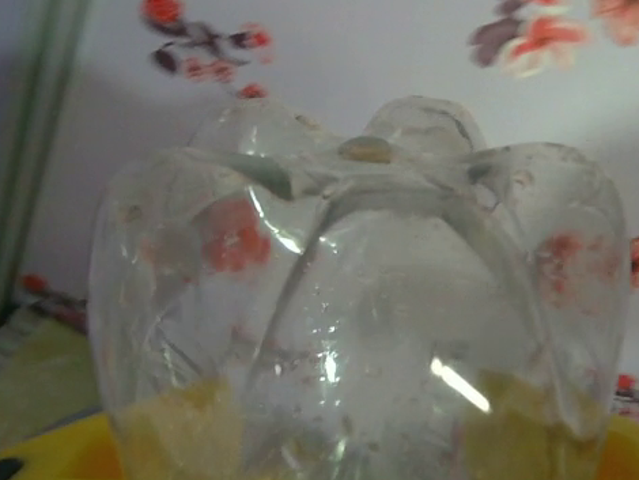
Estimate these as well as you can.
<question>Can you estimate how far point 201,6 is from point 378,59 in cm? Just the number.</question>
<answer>14.0</answer>
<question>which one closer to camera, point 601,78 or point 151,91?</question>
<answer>point 601,78</answer>
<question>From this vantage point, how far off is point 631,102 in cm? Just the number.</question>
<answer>38.5</answer>
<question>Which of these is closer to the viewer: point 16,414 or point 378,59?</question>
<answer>point 378,59</answer>
